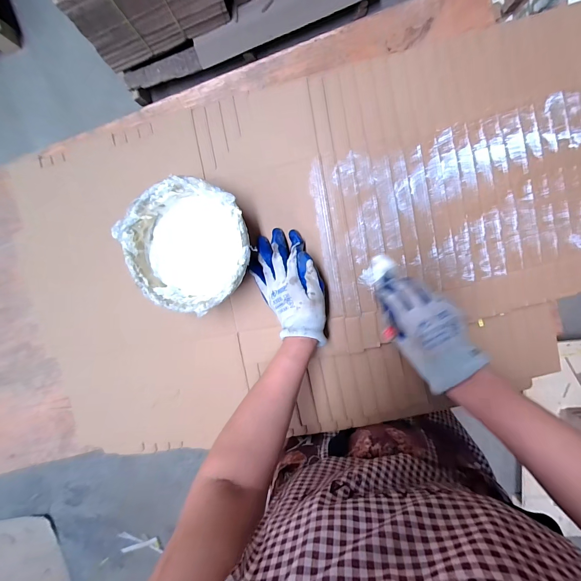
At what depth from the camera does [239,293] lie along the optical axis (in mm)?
491

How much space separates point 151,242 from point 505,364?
63.0 centimetres

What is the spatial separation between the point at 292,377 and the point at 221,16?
4.359 ft

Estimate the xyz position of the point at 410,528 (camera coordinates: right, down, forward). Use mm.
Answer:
(83, 165, 199)

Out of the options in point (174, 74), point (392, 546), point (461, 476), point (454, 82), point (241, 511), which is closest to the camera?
point (392, 546)

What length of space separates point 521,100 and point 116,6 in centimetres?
122.0

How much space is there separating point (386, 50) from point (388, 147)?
16.8 centimetres

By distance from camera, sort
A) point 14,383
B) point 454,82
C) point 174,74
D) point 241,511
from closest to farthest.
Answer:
1. point 241,511
2. point 454,82
3. point 14,383
4. point 174,74

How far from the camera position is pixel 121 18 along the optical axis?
0.976 metres

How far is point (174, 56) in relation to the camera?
3.698ft

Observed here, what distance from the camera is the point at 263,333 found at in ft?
1.632

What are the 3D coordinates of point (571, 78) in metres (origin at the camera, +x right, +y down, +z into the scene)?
(0.434, -0.327, 0.443)

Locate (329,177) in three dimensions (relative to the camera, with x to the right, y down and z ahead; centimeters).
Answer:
(6.0, -17.5, 44.5)

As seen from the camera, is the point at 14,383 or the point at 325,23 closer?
the point at 14,383

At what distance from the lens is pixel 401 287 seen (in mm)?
363

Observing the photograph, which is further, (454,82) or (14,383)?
(14,383)

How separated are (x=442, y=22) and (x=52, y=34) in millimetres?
1869

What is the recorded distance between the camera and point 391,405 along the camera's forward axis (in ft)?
1.636

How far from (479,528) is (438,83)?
533mm

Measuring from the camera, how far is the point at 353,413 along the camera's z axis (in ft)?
1.654

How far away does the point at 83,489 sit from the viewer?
1.384 meters

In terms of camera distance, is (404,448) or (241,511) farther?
(404,448)

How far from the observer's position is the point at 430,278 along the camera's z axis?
1.497 feet
